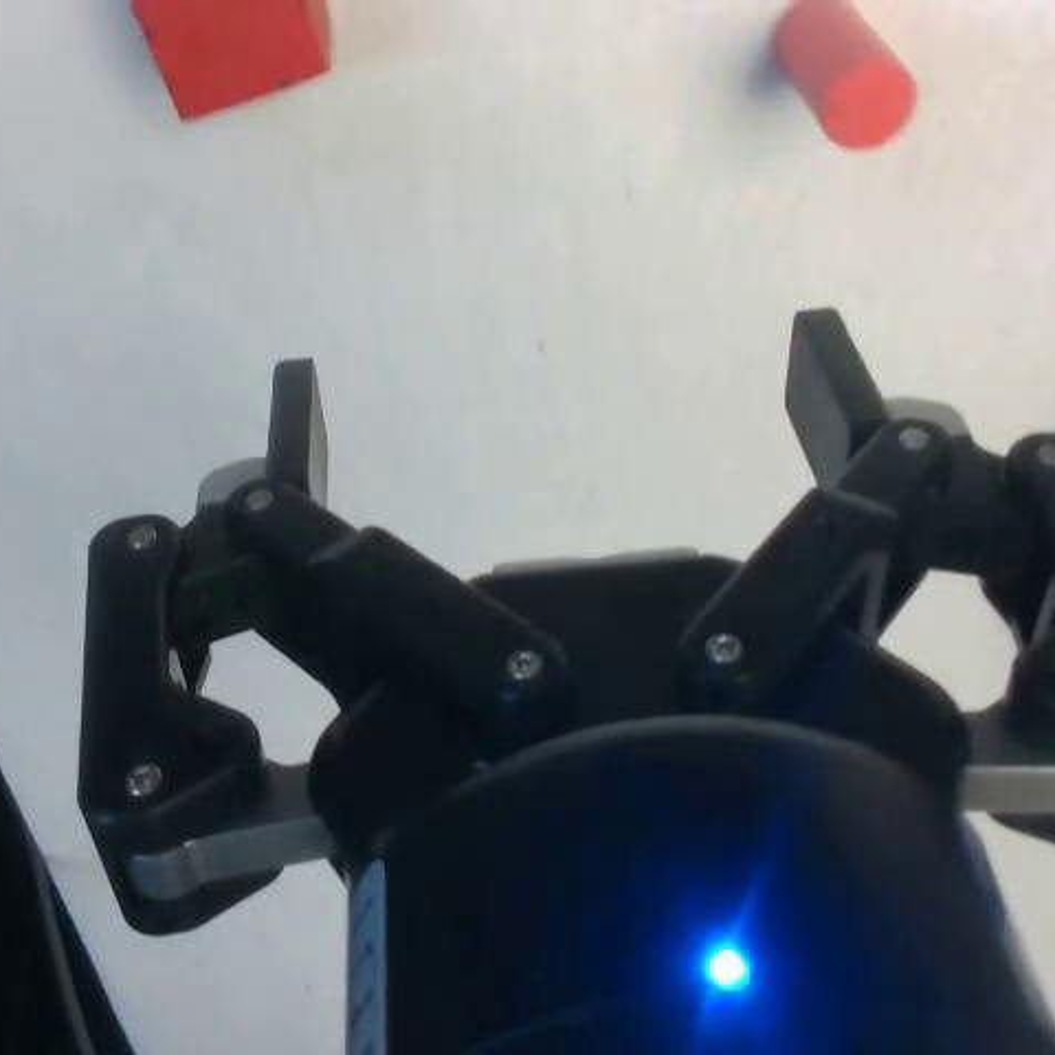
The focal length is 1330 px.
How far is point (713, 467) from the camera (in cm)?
56.9
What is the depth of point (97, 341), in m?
0.523
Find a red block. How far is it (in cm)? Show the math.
Pixel: (225, 53)
Edge pixels: (154, 59), (328, 59)
Span in the image = 328 − 154 = 174 px
Actual span ≈ 5.2 cm
Depth = focal length × actual span ÷ span in the image = 1330 × 5.2 ÷ 174 = 39.7 cm
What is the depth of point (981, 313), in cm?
52.4
